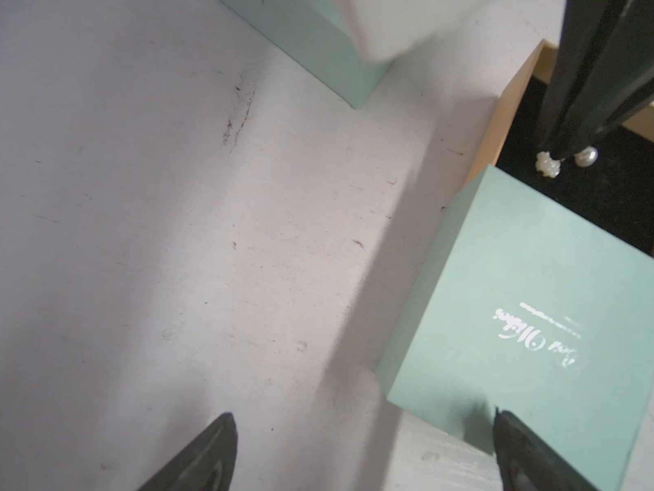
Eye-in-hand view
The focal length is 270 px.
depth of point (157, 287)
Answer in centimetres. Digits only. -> 12.7
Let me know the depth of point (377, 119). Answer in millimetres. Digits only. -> 137
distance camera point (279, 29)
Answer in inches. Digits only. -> 5.0
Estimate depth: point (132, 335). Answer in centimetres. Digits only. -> 12.4
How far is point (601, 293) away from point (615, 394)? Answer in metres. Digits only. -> 0.033
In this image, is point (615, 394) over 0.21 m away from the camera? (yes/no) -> no
